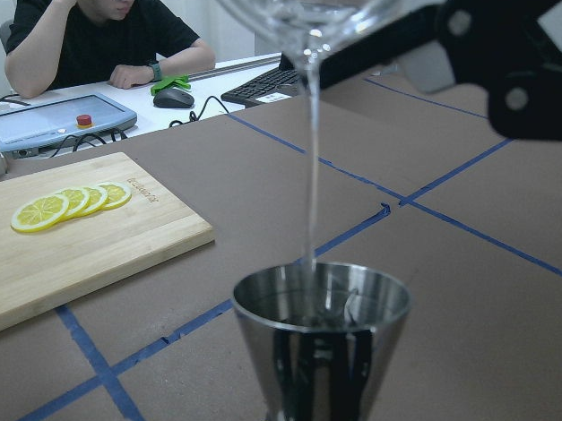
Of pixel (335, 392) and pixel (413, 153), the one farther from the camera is pixel (413, 153).
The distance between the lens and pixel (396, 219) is 19.6 inches.
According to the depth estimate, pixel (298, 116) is 30.9 inches from the camera.
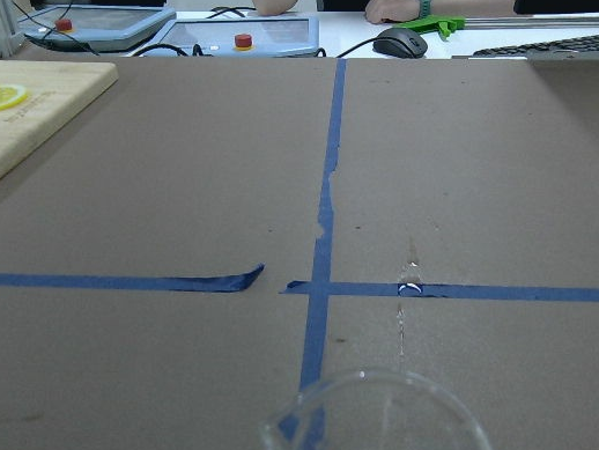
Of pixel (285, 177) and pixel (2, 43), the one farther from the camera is pixel (2, 43).
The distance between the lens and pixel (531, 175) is 15.0 inches.
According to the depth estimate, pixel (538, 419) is 8.4 inches from the camera.
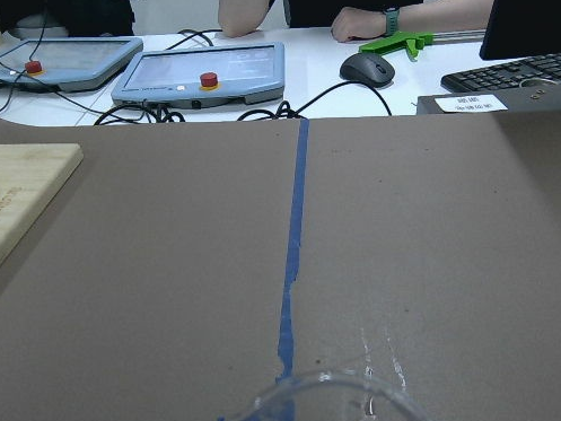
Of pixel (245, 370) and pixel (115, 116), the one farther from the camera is pixel (115, 116).
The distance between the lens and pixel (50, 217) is 18.5 inches.
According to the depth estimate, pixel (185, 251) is 16.5 inches from the camera.
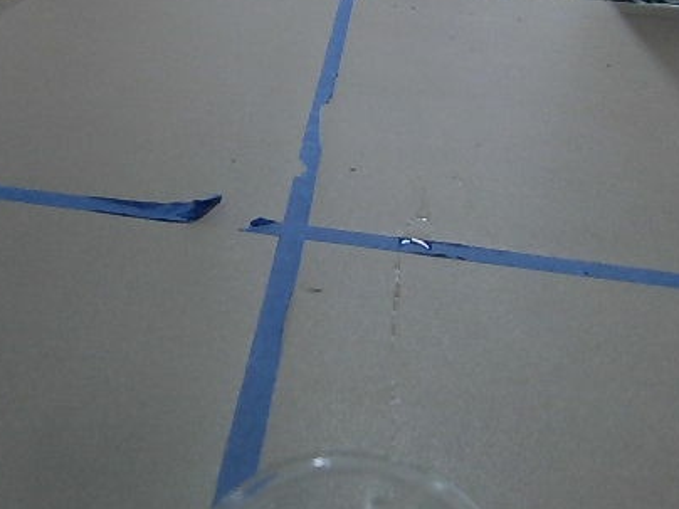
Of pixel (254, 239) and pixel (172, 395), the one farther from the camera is pixel (254, 239).
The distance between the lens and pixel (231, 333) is 10.0 inches.
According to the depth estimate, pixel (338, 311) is 10.6 inches from the camera.
